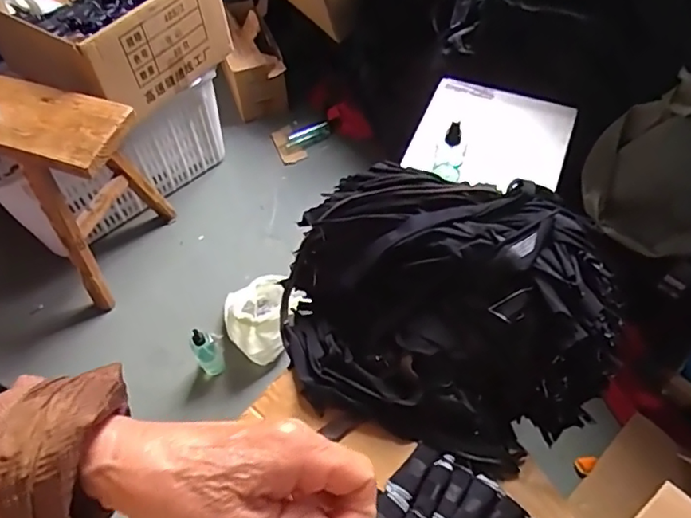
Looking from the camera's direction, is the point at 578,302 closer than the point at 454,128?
Yes

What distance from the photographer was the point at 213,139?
1610 mm

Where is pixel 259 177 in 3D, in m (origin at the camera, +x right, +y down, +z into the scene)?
(-0.262, -0.248, 1.680)

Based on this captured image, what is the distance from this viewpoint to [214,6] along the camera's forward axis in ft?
4.192

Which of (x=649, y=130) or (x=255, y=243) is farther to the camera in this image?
(x=255, y=243)

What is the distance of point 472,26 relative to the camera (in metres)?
1.260

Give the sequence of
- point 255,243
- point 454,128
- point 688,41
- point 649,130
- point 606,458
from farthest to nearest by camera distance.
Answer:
point 255,243, point 606,458, point 649,130, point 688,41, point 454,128

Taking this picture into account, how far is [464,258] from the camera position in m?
0.761

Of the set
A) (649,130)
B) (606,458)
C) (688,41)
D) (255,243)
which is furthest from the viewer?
(255,243)

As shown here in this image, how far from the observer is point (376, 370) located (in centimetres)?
80.2

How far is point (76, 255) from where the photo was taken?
4.293 feet

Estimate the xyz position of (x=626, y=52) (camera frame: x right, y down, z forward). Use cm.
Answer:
(52.1, -38.5, 105.7)

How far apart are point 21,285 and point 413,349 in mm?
1275

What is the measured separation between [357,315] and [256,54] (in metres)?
1.133

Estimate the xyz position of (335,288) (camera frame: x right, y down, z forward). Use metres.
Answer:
(-0.015, 0.045, 0.838)

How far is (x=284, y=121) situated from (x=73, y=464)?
5.377 ft

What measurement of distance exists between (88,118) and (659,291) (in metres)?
1.334

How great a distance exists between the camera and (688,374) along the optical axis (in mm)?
1154

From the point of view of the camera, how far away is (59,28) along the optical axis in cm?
136.1

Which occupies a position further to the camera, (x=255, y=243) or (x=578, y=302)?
(x=255, y=243)

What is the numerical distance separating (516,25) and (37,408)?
1183 millimetres

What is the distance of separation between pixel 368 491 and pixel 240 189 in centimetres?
148.8

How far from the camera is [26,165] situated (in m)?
1.082
